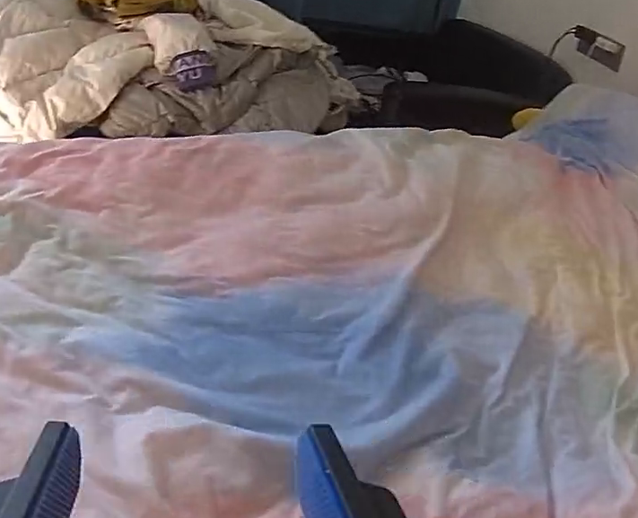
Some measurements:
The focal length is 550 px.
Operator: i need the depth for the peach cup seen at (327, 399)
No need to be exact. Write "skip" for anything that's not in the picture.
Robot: skip
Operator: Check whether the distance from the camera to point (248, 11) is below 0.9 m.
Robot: nope
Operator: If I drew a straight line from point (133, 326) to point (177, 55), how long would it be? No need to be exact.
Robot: roughly 0.80 m
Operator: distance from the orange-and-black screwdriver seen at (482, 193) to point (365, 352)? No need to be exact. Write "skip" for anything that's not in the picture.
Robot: skip
